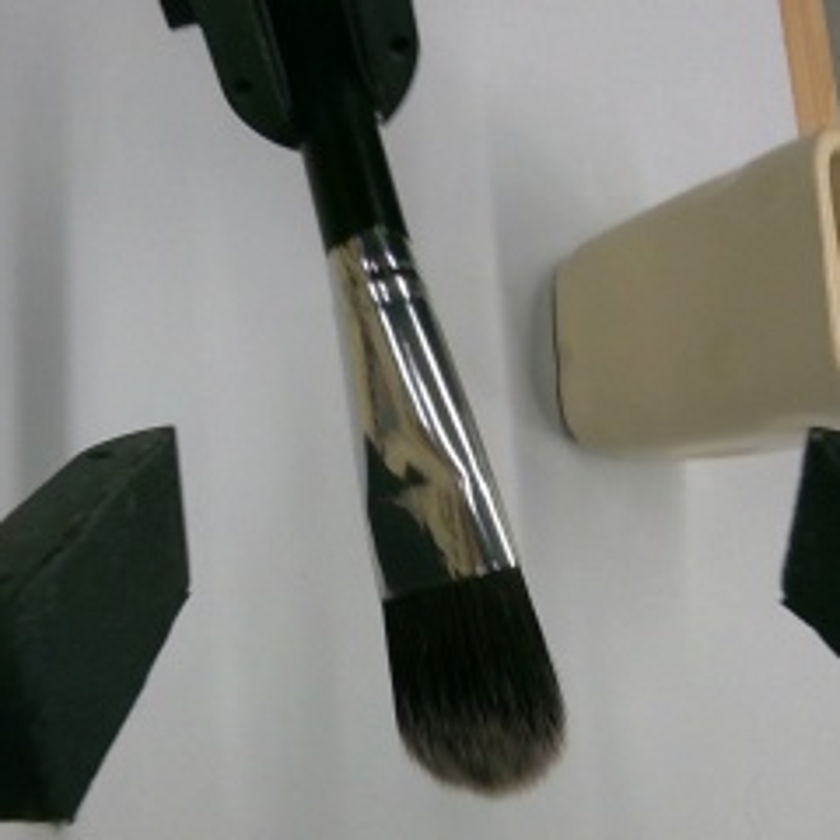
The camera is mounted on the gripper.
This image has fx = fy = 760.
Find the true width of the silver ferrule. [cm]
Answer:
1.4 centimeters.
Could you tell me how long the silver ferrule is in the real world? [cm]
Answer:
4.6 centimeters.
Ranking the silver ferrule and the cup by distance from the camera, which comes out farther?
Answer:
The cup.
